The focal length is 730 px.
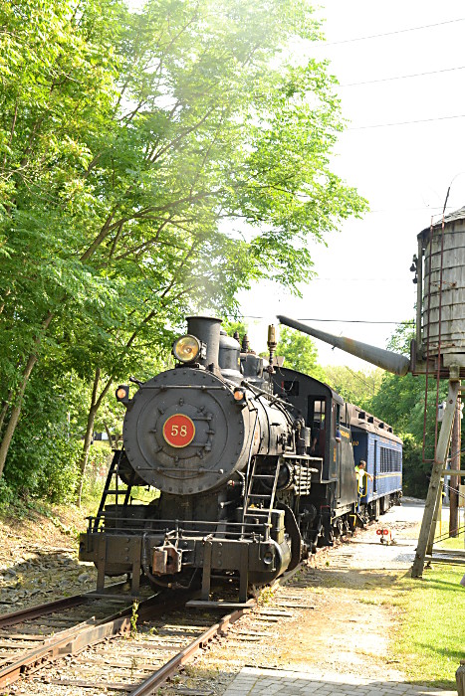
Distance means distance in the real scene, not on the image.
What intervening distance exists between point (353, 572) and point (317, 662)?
6.42 meters

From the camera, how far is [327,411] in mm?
13266

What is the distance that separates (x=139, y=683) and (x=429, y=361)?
9.36m

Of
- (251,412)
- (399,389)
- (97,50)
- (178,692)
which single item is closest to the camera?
(178,692)

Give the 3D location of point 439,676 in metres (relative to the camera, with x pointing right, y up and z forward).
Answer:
(1.84, -2.92, 6.48)

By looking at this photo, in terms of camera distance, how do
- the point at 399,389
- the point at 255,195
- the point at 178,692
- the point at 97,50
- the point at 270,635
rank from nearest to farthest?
the point at 178,692, the point at 270,635, the point at 97,50, the point at 255,195, the point at 399,389

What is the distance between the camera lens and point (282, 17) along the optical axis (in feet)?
46.5

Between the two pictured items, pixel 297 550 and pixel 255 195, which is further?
pixel 255 195

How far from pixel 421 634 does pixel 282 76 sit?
11337mm

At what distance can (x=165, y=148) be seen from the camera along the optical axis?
47.8 ft

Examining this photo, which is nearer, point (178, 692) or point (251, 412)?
point (178, 692)

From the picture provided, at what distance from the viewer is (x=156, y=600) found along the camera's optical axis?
31.1 feet

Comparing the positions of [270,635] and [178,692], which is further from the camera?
[270,635]

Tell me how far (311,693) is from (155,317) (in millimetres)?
12500

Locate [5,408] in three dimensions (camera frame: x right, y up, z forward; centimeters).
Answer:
(-446, -118, 1436)

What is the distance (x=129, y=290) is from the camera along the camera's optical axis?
42.1 feet

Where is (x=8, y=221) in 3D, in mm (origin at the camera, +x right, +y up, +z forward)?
(-2950, 1672, 9633)

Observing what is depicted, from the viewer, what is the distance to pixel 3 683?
5770 mm

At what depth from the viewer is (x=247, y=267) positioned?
16.2 meters

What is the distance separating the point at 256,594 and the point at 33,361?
21.7 feet

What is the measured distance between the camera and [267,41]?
14.2 m

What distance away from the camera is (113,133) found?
12578 mm

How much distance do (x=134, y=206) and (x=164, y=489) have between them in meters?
6.81
